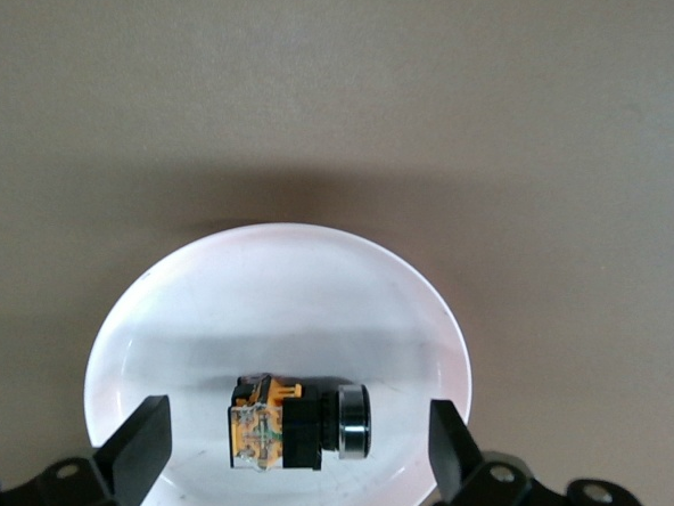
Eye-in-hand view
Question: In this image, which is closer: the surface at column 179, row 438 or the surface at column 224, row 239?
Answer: The surface at column 224, row 239

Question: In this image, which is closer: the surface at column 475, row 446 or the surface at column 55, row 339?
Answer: The surface at column 475, row 446

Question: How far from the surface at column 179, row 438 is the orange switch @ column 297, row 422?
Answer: Approx. 3 inches

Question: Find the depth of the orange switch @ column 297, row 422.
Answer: Approx. 8 inches

